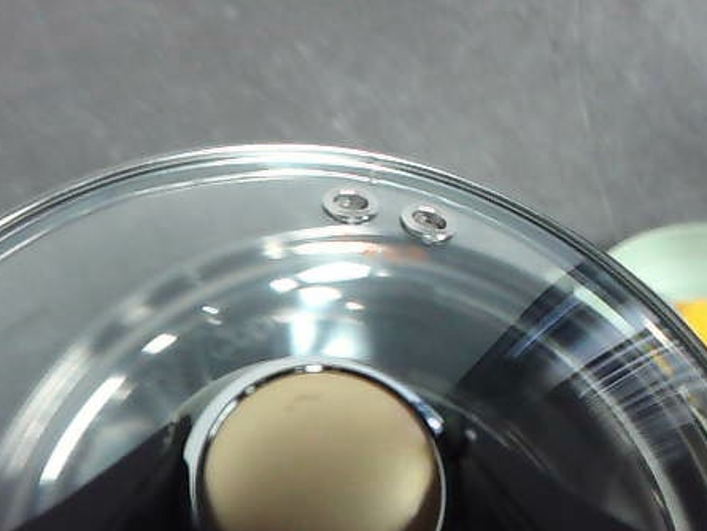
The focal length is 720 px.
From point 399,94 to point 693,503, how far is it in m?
0.43

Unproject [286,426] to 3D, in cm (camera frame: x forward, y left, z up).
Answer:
(10.8, 1.0, -2.4)

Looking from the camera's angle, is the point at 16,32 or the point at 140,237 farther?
the point at 16,32

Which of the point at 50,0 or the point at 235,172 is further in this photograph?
the point at 50,0

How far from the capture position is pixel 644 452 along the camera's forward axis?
0.16 metres

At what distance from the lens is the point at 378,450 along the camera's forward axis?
0.352ft

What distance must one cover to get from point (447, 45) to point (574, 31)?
0.11 m

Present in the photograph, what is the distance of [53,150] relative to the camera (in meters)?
0.49

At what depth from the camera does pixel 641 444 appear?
16.2 cm

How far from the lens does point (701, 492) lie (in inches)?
6.16

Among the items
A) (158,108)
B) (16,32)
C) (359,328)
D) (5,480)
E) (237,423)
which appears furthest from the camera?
(16,32)

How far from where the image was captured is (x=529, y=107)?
54.2 centimetres

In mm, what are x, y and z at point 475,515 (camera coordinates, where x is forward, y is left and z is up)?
(105, -18, -36)

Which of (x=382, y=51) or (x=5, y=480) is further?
(x=382, y=51)

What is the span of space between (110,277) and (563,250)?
0.11m

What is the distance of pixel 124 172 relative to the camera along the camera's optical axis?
19.0cm

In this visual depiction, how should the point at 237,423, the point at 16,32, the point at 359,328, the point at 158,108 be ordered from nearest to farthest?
the point at 237,423 → the point at 359,328 → the point at 158,108 → the point at 16,32

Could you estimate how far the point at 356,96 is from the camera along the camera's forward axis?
0.54m

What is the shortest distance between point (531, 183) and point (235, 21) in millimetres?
270

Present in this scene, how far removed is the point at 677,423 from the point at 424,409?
7.9 cm

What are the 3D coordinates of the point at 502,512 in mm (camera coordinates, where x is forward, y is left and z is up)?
(95, -20, -33)

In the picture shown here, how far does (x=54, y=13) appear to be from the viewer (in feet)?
1.90
